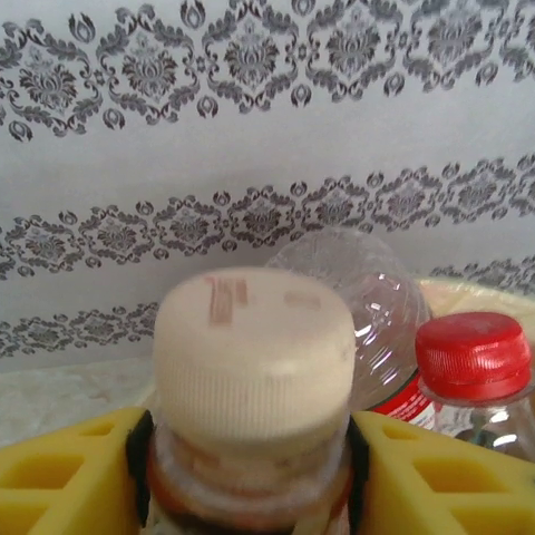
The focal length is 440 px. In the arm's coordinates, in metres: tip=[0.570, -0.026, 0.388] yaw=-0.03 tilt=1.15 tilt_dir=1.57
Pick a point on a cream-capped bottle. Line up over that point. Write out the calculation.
Cream-capped bottle: at (253, 351)
Spot straight below the gripper: (249, 431)
Error right in the picture ≈ 0.003 m
Error up in the picture ≈ 0.000 m
Picture right, in the arm's axes = (cos(yaw), sin(yaw)) = (cos(-0.03), sin(-0.03)) = (1.000, -0.030)
Picture up, in the arm's axes = (-sin(yaw), cos(yaw)) = (0.030, 1.000)
Move = error right × picture right + error up × picture up = 0.003 × (1.000, -0.030) + 0.000 × (0.030, 1.000) = (0.003, 0.000) m
Target = tip + move = (0.570, -0.026) + (0.003, 0.000) = (0.573, -0.026) m
Distance to move = √(0.003² + 0.000²) = 0.003 m
Lined up to begin with (within 0.02 m)? 0.003 < 0.02, so yes
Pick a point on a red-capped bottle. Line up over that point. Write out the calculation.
Red-capped bottle: at (475, 354)
Spot straight below the gripper: (249, 431)
Error right in the picture ≈ 0.060 m
Error up in the picture ≈ 0.026 m
Picture right, in the arm's axes = (cos(yaw), sin(yaw)) = (cos(-0.03), sin(-0.03)) = (1.000, -0.030)
Picture up, in the arm's axes = (-sin(yaw), cos(yaw)) = (0.030, 1.000)
Move = error right × picture right + error up × picture up = 0.060 × (1.000, -0.030) + 0.026 × (0.030, 1.000) = (0.061, 0.024) m
Target = tip + move = (0.570, -0.026) + (0.061, 0.024) = (0.631, -0.002) m
Distance to move = √(0.061² + 0.024²) = 0.066 m
Lined up to begin with (within 0.02 m)? 0.066 ≥ 0.02, so no
